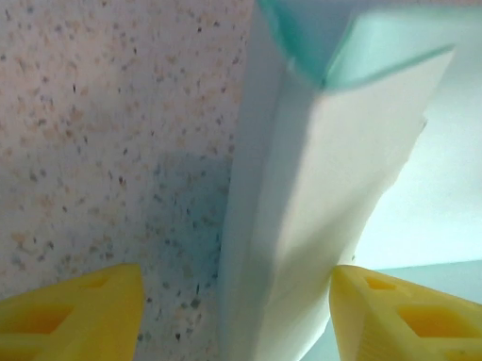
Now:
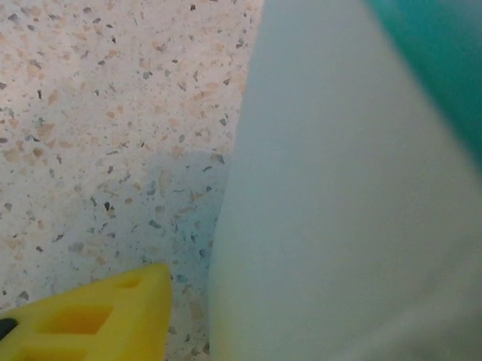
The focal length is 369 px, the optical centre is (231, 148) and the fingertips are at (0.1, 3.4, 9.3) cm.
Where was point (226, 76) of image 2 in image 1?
[223, 85]
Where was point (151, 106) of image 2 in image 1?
[161, 105]
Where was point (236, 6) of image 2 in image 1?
[234, 31]
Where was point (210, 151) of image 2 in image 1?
[207, 143]
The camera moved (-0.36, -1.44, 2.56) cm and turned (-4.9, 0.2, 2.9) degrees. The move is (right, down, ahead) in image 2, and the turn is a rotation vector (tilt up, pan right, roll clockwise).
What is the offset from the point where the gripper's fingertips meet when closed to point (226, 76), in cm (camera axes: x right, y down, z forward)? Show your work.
Same point in image 1: (223, 85)
Lens distortion: small
Corrected for the turn = (223, 85) rotated by (4.9, -0.2, -2.9) degrees = (218, 52)
Parallax in y = 52 − 76 = -24 px
Pixels from centre = 52 − 148 = -96 px
Depth = (focal length × move down − pixels from centre × move ahead) / parallax = (369 × (-1.44) − (-96) × 2.56) / (-24) = (-531.36 − (-245.76)) / (-24) = -285.6 / (-24) = 11.9 cm
Right of the camera = (x − centre x) × depth / focal length = (226 − 231) × 11.9 / 369 = -0.2 cm
Down from the camera = (y − centre y) × depth / focal length = (76 − 148) × 11.9 / 369 = -2.3 cm
Offset = (right, down, depth) − fingertips = (-0.2, -2.3, 11.9) − (0.1, 3.4, 9.3) = (-0.3, -5.7, 2.6) cm
Would the fingertips close on that exact spot? no
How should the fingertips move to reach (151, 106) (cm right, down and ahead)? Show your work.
Same point in image 1: (161, 105)
Lens distortion: small
Corrected for the turn = (161, 105) rotated by (4.9, -0.2, -2.9) degrees = (156, 76)
Parallax in y = 76 − 106 = -30 px
Pixels from centre = 76 − 148 = -72 px
Depth = (focal length × move down − pixels from centre × move ahead) / parallax = (369 × (-1.44) − (-72) × 2.56) / (-30) = (-531.36 − (-184.32)) / (-30) = -347.04 / (-30) = 11.6 cm
Right of the camera = (x − centre x) × depth / focal length = (151 − 231) × 11.6 / 369 = -2.5 cm
Down from the camera = (y − centre y) × depth / focal length = (106 − 148) × 11.6 / 369 = -1.3 cm
Offset = (right, down, depth) − fingertips = (-2.5, -1.3, 11.6) − (0.1, 3.4, 9.3) = (-2.6, -4.7, 2.3) cm
Would the fingertips close on that exact spot? no
